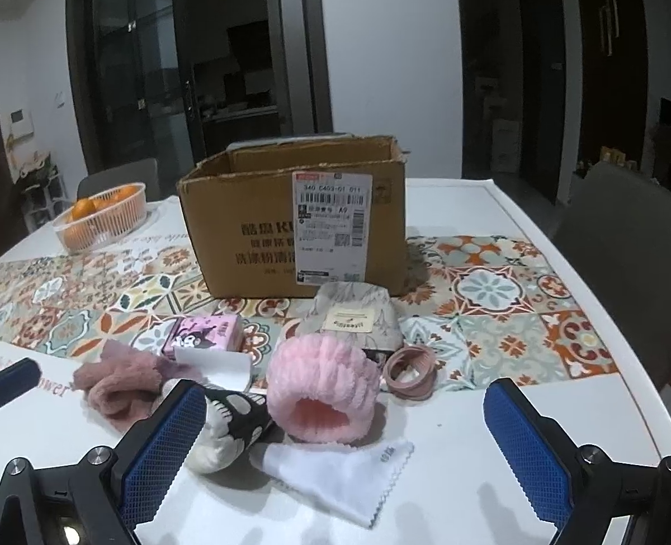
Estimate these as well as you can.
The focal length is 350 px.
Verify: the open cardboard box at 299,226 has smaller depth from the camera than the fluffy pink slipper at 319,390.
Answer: Nope.
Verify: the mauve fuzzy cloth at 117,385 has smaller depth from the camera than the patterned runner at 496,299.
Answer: Yep.
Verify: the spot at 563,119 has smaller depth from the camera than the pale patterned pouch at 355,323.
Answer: Nope.
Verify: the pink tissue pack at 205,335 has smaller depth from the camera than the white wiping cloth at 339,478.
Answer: Nope.
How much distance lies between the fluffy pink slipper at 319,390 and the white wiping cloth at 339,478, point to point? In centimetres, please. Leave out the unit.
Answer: 6.2
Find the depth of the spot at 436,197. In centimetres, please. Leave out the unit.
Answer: 64.1
